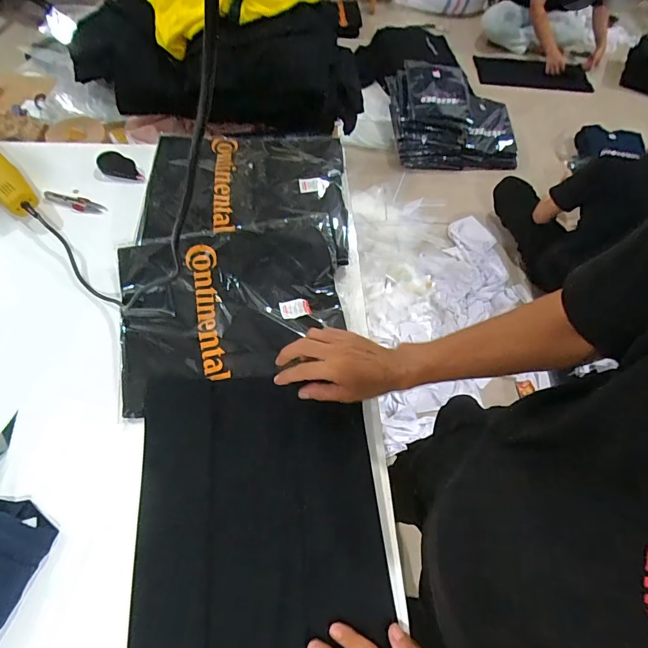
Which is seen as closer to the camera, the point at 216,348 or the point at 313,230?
the point at 216,348

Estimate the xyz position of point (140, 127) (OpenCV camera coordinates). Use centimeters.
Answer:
(-41.0, -43.7, 93.1)

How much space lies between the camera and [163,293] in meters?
0.63

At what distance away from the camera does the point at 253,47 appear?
928 mm

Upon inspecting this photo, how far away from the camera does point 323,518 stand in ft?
1.75

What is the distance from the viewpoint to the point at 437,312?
1.74 meters

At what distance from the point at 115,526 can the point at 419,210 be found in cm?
179.8

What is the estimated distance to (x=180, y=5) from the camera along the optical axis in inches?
35.48

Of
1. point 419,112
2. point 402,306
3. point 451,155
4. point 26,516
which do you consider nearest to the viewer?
point 26,516

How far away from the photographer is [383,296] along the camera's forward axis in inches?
66.44

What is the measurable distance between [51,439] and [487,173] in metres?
2.25

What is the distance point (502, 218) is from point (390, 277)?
700mm

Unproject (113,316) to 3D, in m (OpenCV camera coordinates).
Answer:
(-0.309, -0.011, 0.615)

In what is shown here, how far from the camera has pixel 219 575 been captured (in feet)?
1.58

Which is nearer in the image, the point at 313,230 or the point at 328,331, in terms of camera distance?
the point at 328,331

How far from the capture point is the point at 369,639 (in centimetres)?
45.6

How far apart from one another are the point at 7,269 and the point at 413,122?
1745mm

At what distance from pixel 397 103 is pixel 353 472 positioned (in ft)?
7.00

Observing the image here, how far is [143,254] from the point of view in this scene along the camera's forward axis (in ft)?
2.16

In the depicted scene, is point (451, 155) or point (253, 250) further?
point (451, 155)

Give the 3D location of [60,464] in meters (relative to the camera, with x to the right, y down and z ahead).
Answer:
(-0.335, 0.179, 0.532)

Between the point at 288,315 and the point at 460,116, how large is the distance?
186.1 cm

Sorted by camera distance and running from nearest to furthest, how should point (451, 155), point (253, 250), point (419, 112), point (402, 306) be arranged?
point (253, 250)
point (402, 306)
point (419, 112)
point (451, 155)
